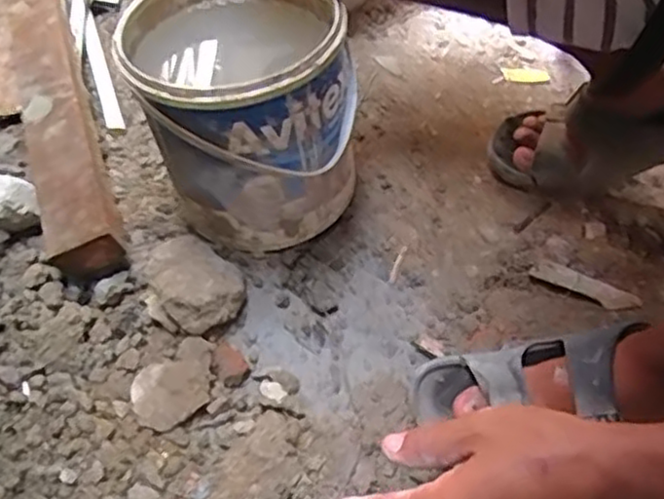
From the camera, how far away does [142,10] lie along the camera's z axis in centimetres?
59.2

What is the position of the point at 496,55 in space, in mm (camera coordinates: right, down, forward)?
(184, -218, 784)

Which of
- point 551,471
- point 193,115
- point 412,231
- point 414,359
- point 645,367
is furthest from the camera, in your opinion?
point 412,231

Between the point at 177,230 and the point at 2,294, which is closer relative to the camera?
the point at 2,294

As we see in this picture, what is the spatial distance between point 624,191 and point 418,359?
267mm

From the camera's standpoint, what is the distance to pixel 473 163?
697 millimetres

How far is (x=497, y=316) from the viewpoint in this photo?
2.002 ft

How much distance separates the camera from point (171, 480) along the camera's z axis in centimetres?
53.2

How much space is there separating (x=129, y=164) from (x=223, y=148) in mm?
234

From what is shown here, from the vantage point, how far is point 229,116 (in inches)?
20.77

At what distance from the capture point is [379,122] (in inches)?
29.03

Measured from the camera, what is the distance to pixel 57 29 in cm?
76.6

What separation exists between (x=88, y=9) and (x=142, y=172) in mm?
257

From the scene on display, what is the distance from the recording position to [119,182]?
73.1 cm

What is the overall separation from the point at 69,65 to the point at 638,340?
603mm

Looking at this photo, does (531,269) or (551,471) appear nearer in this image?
(551,471)

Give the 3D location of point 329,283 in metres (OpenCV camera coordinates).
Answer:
(-0.002, 0.031, 0.639)

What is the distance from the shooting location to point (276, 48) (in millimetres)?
671

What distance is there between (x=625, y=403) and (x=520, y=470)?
0.201 metres

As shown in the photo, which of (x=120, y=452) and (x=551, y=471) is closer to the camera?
(x=551, y=471)

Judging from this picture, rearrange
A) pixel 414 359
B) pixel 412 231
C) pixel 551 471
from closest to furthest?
1. pixel 551 471
2. pixel 414 359
3. pixel 412 231

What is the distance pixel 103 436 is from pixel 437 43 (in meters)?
0.548

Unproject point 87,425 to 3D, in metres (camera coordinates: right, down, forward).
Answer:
(-0.192, 0.138, 0.553)
